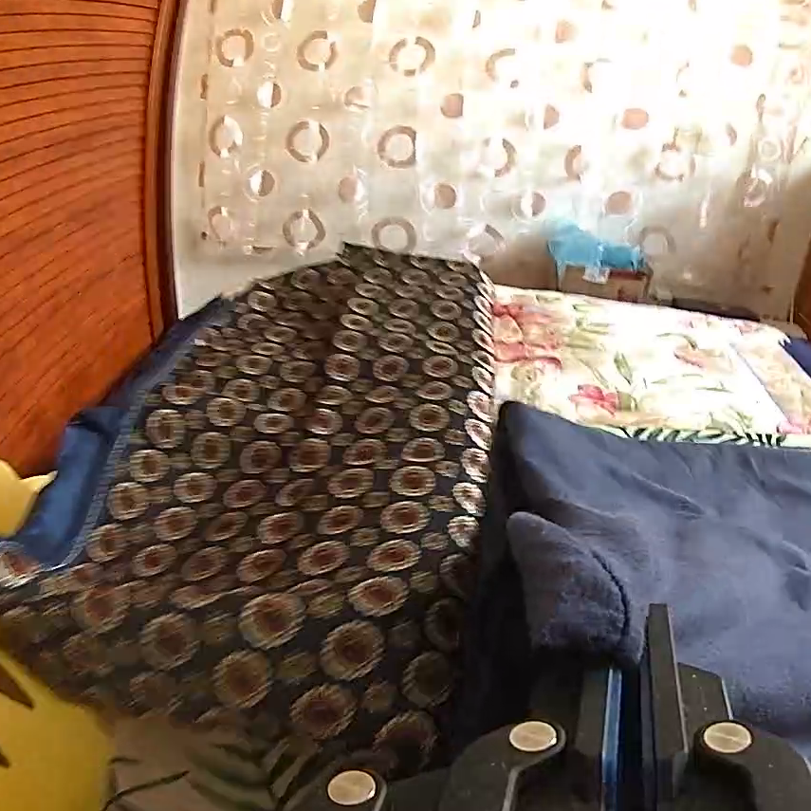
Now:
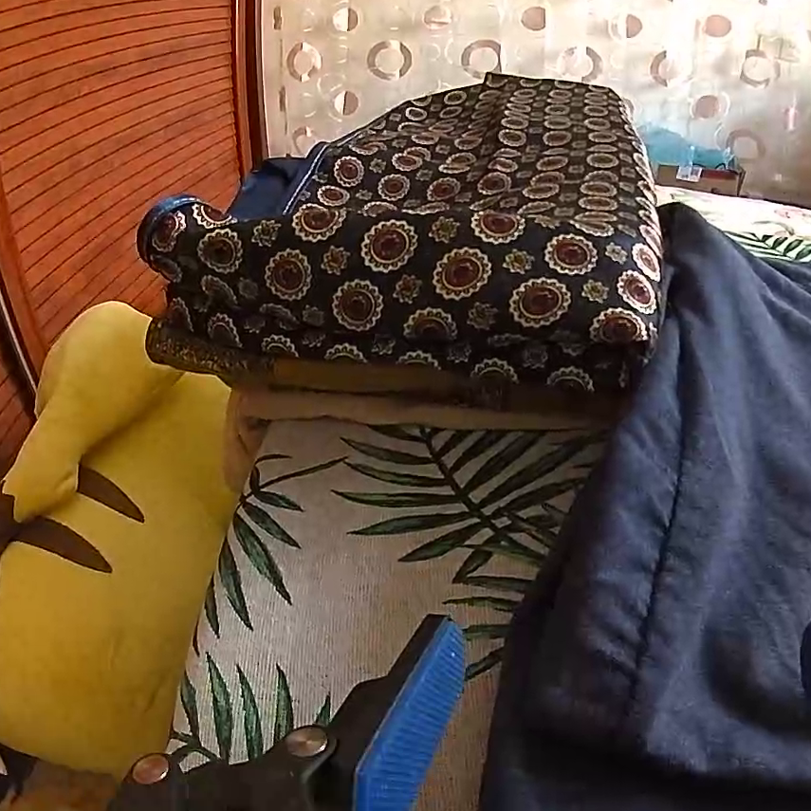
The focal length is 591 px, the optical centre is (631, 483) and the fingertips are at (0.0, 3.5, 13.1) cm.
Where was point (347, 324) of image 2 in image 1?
[149, 705]
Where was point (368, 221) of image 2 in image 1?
[149, 612]
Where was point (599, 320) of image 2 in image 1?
[382, 733]
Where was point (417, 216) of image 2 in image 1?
[195, 609]
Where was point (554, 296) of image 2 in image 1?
[335, 709]
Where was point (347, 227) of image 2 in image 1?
[131, 616]
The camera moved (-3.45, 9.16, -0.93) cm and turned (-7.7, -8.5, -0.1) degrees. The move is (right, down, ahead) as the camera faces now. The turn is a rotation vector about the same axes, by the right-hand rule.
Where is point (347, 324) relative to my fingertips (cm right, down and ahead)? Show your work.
Match in image 1: (149, 705)
Lens distortion: too large to triangulate
Depth: about 15.4 cm
Right of the camera: about -8.3 cm
Down from the camera: about -4.7 cm
From the fingertips = (right, down, depth) - fingertips = (-8.3, -4.7, 15.4) - (0.0, 3.5, 13.1) = (-8.3, -8.2, 2.3) cm
Would closing now pinch that exact spot? no
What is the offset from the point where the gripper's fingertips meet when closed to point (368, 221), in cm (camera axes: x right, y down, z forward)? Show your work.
Match in image 1: (149, 612)
Lens distortion: too large to triangulate
Depth: about 14.2 cm
Right of the camera: about -7.4 cm
Down from the camera: about -7.4 cm
From the fingertips = (right, down, depth) - fingertips = (-7.4, -7.4, 14.2) - (0.0, 3.5, 13.1) = (-7.4, -10.9, 1.1) cm
Would closing now pinch that exact spot? no
